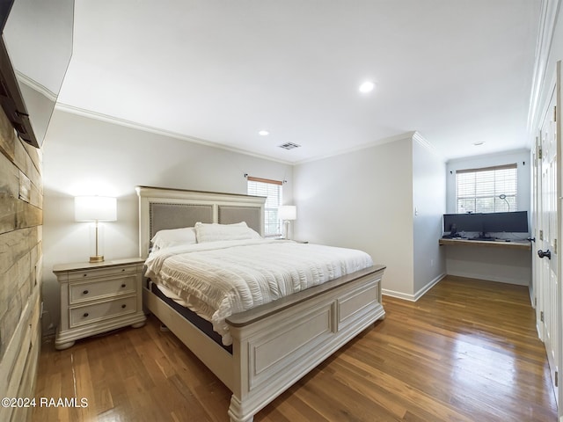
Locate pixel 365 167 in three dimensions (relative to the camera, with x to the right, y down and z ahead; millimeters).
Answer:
(1431, -742, 3980)

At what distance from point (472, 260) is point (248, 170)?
15.6 ft

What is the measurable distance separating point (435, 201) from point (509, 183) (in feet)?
4.79

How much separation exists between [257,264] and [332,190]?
9.45 feet

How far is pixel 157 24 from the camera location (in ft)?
4.95

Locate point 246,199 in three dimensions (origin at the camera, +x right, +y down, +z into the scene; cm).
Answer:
(-62, -21, 416)

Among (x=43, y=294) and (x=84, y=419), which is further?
(x=43, y=294)

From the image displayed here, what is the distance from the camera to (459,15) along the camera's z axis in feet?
4.74

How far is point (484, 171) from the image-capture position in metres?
4.68

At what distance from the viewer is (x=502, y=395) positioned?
162cm

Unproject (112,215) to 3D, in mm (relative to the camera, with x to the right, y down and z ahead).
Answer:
(-1861, 53, 2568)

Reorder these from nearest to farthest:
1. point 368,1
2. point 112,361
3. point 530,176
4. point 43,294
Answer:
point 368,1 → point 112,361 → point 43,294 → point 530,176

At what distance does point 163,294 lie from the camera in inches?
95.7

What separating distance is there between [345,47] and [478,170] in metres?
4.65

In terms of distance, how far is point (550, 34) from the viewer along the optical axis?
4.90 feet

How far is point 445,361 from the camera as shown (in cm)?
199

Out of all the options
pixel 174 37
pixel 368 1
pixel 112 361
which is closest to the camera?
pixel 368 1

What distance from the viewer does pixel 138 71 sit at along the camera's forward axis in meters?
1.99

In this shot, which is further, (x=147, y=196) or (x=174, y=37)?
(x=147, y=196)

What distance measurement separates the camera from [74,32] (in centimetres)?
155

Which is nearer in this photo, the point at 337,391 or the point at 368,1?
the point at 368,1

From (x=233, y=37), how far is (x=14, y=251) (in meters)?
1.74

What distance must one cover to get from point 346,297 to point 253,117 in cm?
232
